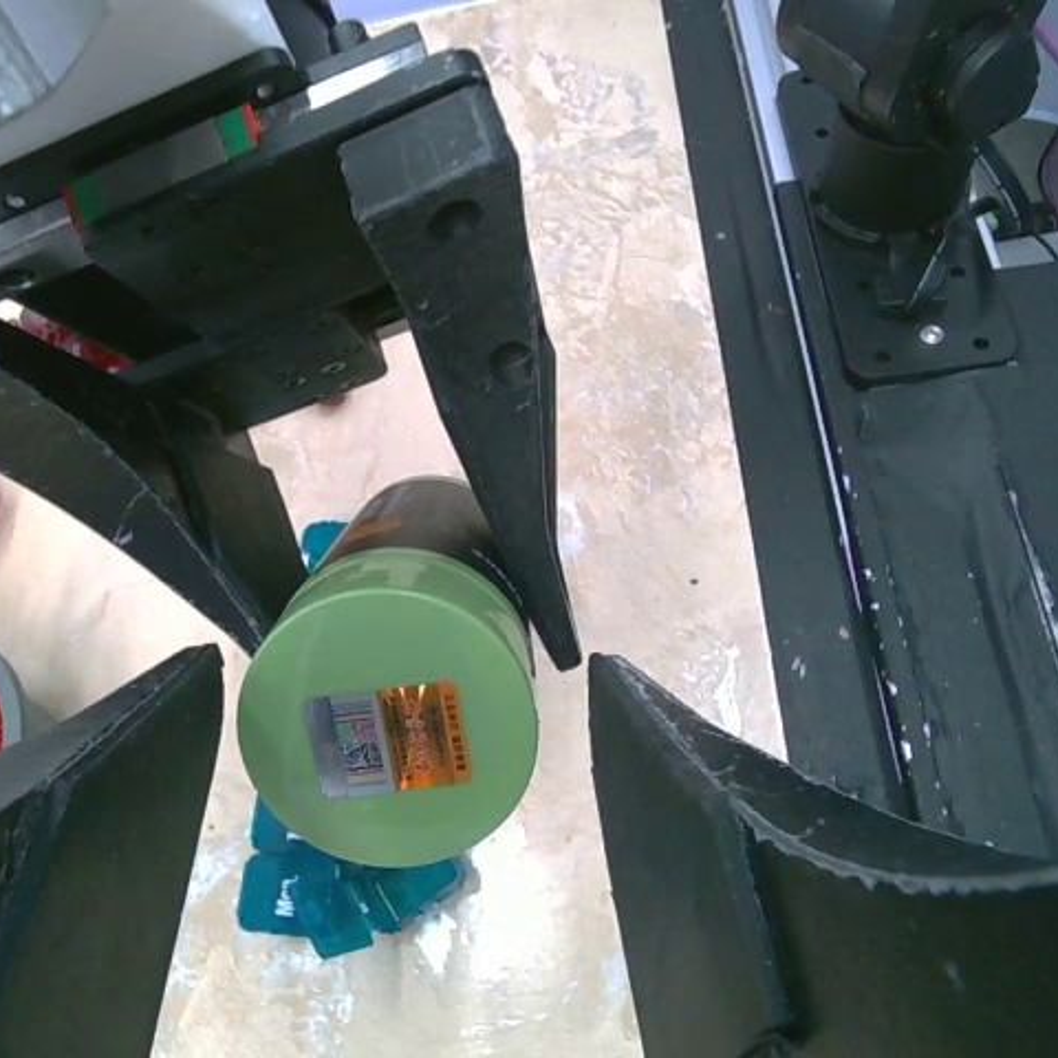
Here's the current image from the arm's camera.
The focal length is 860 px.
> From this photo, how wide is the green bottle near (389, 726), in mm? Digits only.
46
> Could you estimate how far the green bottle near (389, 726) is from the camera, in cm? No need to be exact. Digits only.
14
